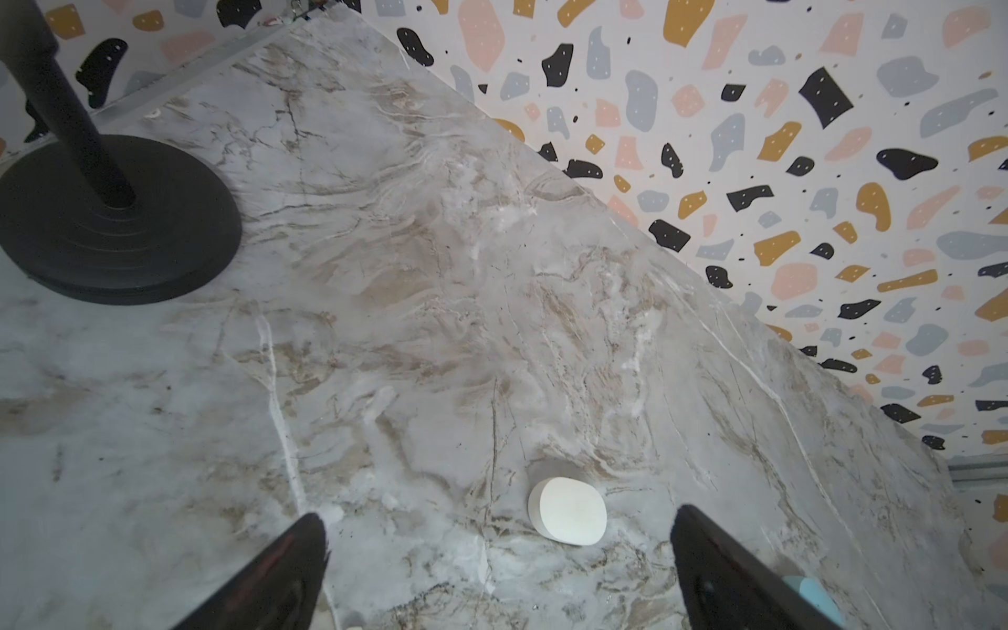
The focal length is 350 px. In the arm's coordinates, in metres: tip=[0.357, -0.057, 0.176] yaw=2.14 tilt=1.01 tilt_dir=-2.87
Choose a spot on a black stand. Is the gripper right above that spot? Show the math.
Black stand: pixel (121, 221)
Spot straight below the gripper: (391, 522)
Gap right in the image ≈ -0.187 m
Gap up in the image ≈ 0.153 m
Image right, in the arm's axes = (cos(yaw), sin(yaw)) = (cos(2.14), sin(2.14)) = (-0.539, 0.842)
Image up, in the arm's axes = (-sin(yaw), cos(yaw)) = (-0.842, -0.539)
Move = gap right × image right + gap up × image up = -0.187 × (-0.539, 0.842) + 0.153 × (-0.842, -0.539) = (-0.028, -0.240) m
Target = tip + move = (0.357, -0.057) + (-0.028, -0.240) = (0.329, -0.297) m
Distance to move = √((-0.028)² + (-0.240)²) = 0.242 m
Lined up (within 0.02 m)? 0.242 ≥ 0.02, so no
